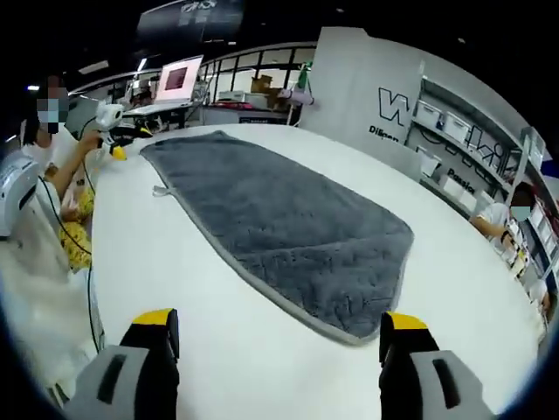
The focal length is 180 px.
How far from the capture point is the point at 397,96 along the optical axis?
163.4 centimetres

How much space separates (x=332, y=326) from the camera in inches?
5.84

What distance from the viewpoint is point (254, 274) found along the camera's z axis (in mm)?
184

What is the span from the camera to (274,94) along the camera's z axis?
7.821 feet

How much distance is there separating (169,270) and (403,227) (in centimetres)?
40.0

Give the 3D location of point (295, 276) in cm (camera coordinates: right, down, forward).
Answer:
(1.6, 5.6, 18.9)

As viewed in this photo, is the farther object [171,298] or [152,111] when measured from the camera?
[152,111]

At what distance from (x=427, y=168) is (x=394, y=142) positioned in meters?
0.80

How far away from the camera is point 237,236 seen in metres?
0.22

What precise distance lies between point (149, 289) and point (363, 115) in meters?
2.81

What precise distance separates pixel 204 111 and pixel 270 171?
112.94 inches

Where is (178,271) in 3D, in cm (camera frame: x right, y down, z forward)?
(-10.7, 5.1, 16.7)

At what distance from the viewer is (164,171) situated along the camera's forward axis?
33.2cm

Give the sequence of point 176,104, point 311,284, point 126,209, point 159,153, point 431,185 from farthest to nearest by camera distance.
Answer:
point 431,185 > point 176,104 > point 159,153 > point 126,209 > point 311,284

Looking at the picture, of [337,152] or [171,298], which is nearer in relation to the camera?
[171,298]

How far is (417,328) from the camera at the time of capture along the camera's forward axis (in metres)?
0.06

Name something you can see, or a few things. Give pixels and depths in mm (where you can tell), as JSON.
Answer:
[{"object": "cable", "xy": [89, 295]}, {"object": "monitor", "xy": [179, 83], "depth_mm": 582}]

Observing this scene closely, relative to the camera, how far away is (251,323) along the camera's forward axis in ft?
0.47
